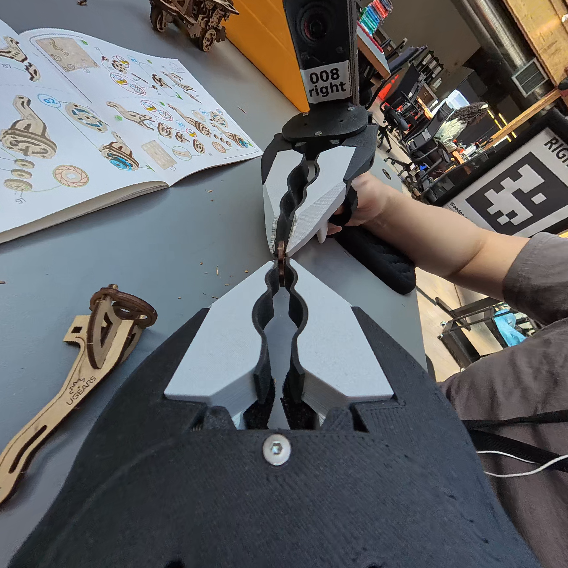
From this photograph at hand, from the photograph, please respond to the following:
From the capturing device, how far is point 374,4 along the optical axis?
431.6 cm

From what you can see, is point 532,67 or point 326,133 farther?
point 532,67

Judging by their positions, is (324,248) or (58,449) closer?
(58,449)

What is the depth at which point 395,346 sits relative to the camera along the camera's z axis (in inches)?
3.09

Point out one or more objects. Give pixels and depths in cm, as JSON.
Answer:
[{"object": "grey table", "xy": [138, 261], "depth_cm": 14.6}, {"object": "wooden vehicle model", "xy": [193, 18], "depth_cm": 28.6}, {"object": "open instruction booklet", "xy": [92, 123], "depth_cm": 15.7}]

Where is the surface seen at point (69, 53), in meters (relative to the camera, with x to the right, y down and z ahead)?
(-0.161, -0.173, 0.178)

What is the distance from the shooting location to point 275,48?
0.381 meters

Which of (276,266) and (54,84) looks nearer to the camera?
(276,266)

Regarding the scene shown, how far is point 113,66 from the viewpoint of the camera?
0.198 metres

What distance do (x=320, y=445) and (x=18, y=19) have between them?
0.328 m

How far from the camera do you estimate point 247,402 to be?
0.238 ft

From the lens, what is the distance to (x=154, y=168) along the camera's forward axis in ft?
0.599

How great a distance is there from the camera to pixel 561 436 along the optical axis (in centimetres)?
22.1

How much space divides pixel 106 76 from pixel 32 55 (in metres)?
0.043

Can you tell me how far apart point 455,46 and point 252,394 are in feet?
24.785

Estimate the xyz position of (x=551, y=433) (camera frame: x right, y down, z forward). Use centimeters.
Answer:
(25.5, 14.2, 22.7)

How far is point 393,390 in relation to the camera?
6.5 centimetres

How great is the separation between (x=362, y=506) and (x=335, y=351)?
39 millimetres
